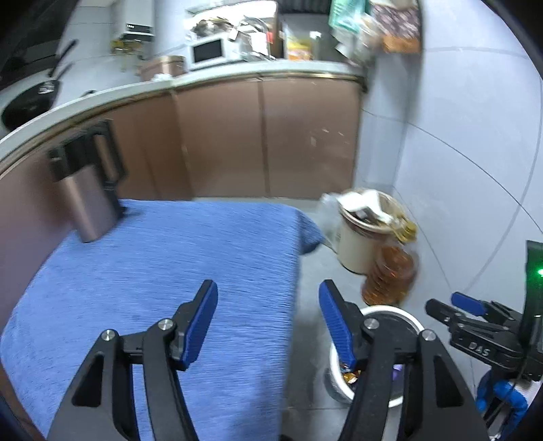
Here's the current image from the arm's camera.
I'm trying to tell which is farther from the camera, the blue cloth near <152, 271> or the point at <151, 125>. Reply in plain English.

The more distant is the point at <151, 125>.

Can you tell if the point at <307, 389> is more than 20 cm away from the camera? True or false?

True

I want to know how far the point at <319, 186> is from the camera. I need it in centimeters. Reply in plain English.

Looks like 101.7 cm.

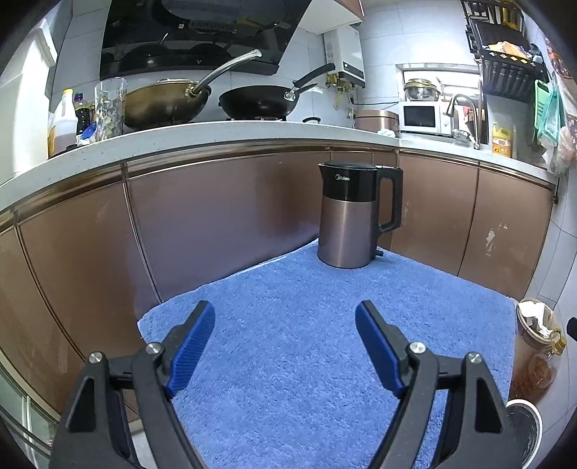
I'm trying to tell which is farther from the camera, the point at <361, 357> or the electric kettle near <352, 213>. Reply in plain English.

The more distant is the electric kettle near <352, 213>.

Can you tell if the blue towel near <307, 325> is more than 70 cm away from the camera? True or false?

False

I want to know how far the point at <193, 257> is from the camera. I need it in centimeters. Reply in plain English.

Looks like 42.8 cm.

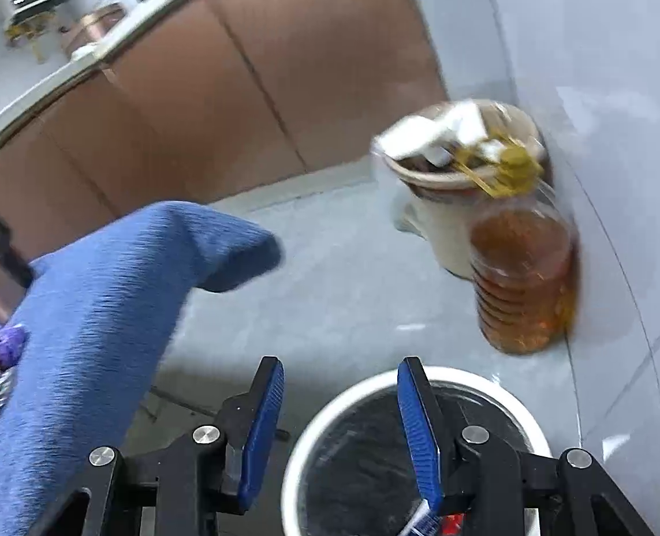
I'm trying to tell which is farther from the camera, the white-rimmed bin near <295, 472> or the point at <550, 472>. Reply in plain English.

The more distant is the white-rimmed bin near <295, 472>.

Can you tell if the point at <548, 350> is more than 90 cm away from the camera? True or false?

False

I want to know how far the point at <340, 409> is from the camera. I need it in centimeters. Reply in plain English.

Looks like 32.4 cm.

